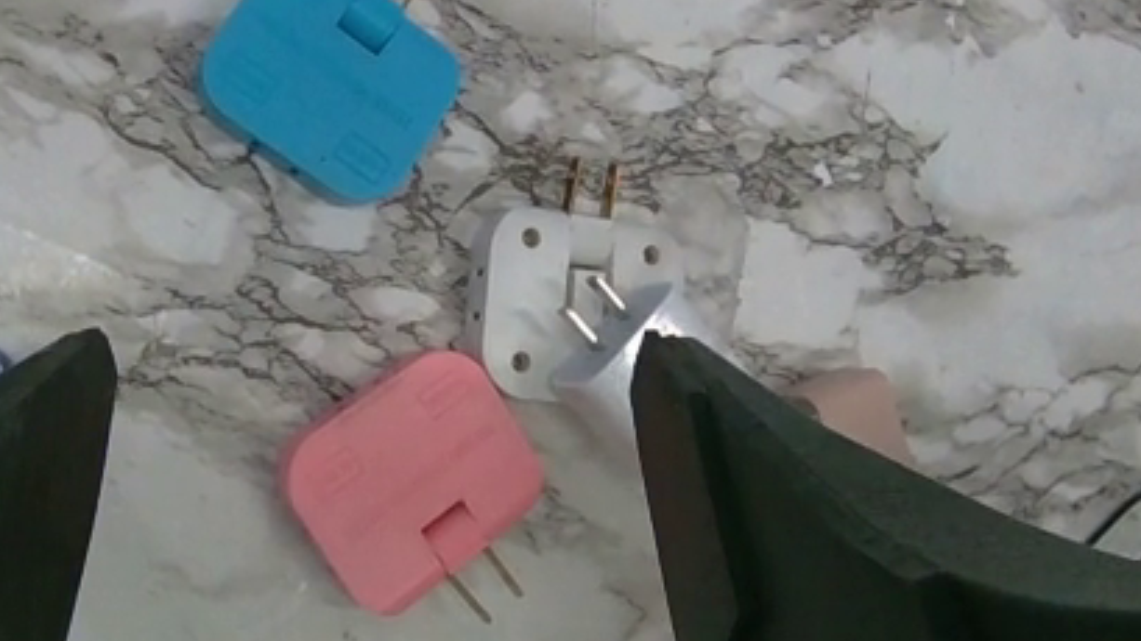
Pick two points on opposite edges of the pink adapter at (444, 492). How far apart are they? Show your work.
Actual span ~ 6.5 cm
Edges: (330, 566), (526, 439)
Span in the image = sqrt((526 - 330)**2 + (566 - 439)**2) = 234 px
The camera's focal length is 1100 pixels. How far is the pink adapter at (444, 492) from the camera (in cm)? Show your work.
Distance from the camera = focal length * actual span / span in the image = 1100 * 6.5 / 234 = 30.6 cm
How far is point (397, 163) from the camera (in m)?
0.31
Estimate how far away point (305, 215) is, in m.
0.31
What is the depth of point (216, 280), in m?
0.30
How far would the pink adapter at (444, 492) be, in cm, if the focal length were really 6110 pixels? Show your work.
Distance from the camera = focal length * actual span / span in the image = 6110 * 6.5 / 234 = 169.7 cm
